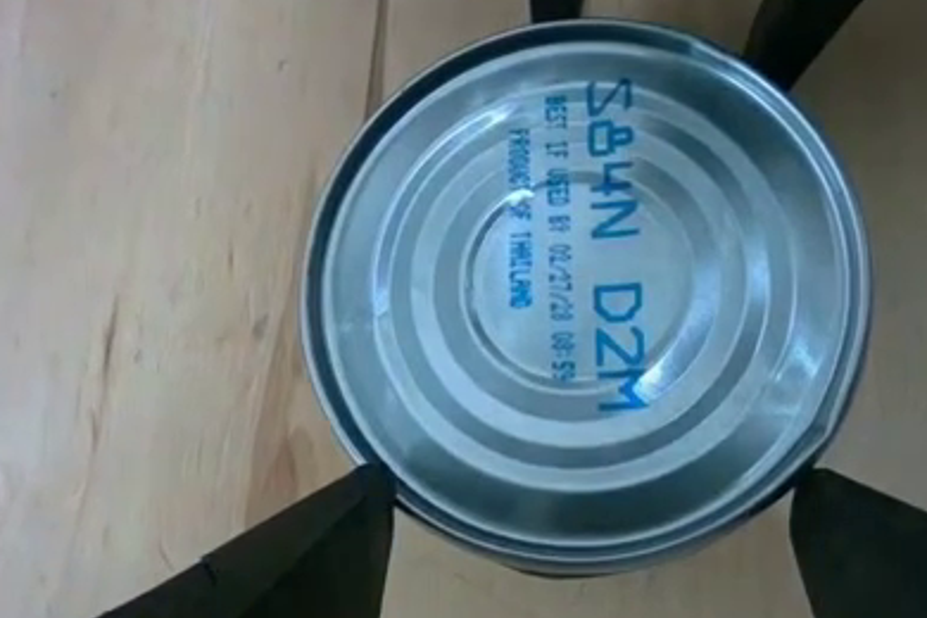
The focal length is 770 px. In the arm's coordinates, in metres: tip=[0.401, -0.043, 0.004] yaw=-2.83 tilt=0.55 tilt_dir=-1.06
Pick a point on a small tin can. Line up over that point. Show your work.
Small tin can: at (585, 274)
Spot straight below the gripper: (598, 495)
Offset right in the picture ≈ -0.001 m
Offset up in the picture ≈ 0.028 m
Picture right, in the arm's axes = (cos(yaw), sin(yaw)) = (cos(-2.83), sin(-2.83)) = (-0.952, -0.307)
Picture up, in the arm's axes = (-sin(yaw), cos(yaw)) = (0.307, -0.952)
Move = offset right * picture right + offset up * picture up = -0.001 * (-0.952, -0.307) + 0.028 * (0.307, -0.952) = (0.010, -0.026) m
New position = tip + move = (0.401, -0.043) + (0.010, -0.026) = (0.411, -0.069) m
Length of the move = sqrt(0.010^2 + (-0.026)^2) = 0.028 m
Lined up to begin with (within 0.02 m)? 0.028 >= 0.02, so no
